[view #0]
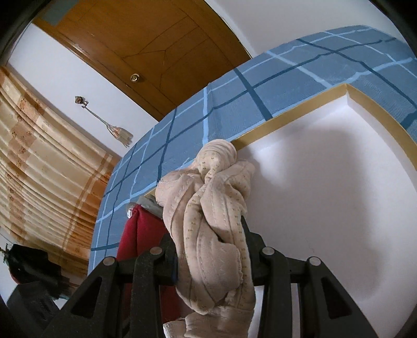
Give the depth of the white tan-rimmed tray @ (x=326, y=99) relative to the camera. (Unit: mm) About 121 mm
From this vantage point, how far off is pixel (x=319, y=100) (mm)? About 124 mm
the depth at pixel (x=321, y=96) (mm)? About 120 mm
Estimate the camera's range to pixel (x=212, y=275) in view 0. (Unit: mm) About 66 mm
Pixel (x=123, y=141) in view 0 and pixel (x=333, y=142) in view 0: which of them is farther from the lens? Pixel (x=123, y=141) in view 0
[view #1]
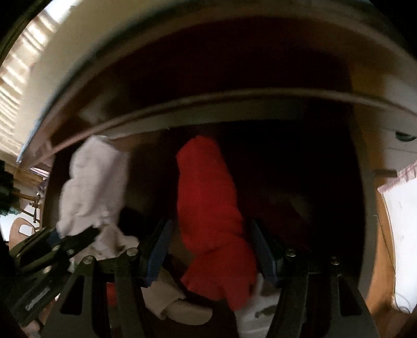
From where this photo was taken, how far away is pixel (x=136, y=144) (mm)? About 236 mm
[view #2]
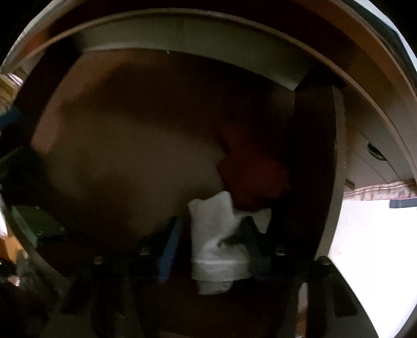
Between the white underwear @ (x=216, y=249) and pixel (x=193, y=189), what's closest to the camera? The white underwear @ (x=216, y=249)
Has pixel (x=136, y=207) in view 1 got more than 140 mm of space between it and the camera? Yes
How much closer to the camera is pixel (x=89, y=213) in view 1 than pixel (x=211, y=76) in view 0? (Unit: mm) 894 mm
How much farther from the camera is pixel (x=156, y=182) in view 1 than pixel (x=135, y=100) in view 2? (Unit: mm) 53 mm
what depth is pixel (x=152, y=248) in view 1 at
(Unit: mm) About 79 mm
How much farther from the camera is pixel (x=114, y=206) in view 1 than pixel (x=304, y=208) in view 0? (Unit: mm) 36 mm
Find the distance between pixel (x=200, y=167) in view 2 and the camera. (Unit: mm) About 147 mm
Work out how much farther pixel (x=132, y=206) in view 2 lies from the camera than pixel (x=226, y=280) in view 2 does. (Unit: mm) About 48 mm
